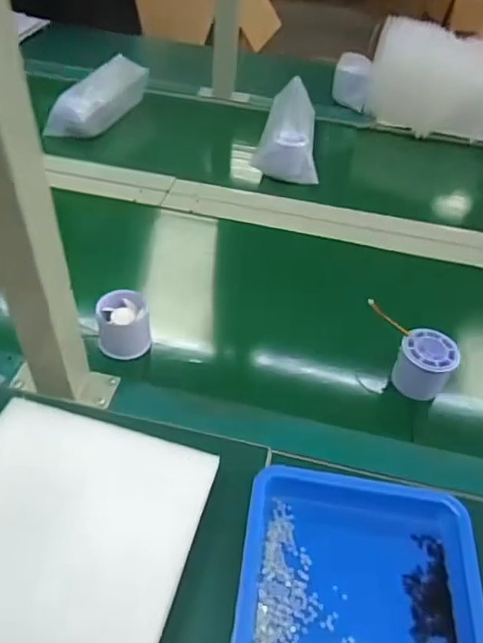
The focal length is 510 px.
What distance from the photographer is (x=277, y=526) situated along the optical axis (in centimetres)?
41.2

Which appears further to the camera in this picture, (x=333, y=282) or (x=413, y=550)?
(x=333, y=282)

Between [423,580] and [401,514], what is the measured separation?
52 mm

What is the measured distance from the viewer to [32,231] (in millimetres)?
346

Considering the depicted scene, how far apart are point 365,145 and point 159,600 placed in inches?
37.27

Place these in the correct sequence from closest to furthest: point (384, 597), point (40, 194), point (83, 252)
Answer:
point (40, 194)
point (384, 597)
point (83, 252)

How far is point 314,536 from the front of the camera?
1.340 ft

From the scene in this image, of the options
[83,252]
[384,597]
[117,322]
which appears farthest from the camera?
[83,252]

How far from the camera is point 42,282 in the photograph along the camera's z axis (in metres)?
0.379

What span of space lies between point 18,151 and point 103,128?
0.592 metres

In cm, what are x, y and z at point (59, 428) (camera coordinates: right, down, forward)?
(-14.8, 8.8, 41.6)

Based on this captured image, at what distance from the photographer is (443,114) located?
3.133ft

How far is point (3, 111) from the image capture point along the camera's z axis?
0.945ft

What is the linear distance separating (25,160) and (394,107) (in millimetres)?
847

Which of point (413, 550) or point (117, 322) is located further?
point (117, 322)

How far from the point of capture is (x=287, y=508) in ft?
1.375

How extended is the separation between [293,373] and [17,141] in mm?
369

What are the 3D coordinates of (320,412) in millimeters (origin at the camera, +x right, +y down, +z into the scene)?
(86, 100, 559)

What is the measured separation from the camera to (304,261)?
774mm

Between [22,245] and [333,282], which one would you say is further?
[333,282]

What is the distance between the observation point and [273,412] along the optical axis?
0.572 meters

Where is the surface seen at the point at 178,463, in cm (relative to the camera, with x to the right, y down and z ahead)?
(-5.3, 11.8, 42.5)

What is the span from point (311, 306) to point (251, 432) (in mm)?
274
